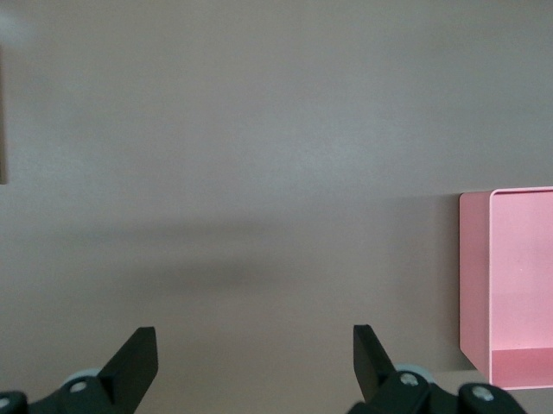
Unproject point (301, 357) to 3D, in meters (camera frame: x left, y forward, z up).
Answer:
(-0.043, 0.614, -0.275)

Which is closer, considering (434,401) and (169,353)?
(434,401)

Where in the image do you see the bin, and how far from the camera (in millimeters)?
(510,285), 611 millimeters

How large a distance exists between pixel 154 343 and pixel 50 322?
23.20 inches

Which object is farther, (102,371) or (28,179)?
(28,179)

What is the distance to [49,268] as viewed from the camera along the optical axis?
23.34 inches

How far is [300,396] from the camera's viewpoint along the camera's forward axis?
618 millimetres

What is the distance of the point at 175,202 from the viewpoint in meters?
0.590

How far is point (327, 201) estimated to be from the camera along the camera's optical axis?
1.956 ft

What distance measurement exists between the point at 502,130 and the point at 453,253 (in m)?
0.236

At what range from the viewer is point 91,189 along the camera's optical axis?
585mm

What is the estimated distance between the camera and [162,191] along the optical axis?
588 mm

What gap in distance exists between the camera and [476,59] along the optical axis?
1.904 ft

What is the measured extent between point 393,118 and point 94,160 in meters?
0.530

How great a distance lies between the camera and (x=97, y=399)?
96mm

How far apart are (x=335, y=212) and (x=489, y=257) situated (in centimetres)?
25.0

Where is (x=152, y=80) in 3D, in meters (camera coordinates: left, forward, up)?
(0.218, 0.574, 0.221)
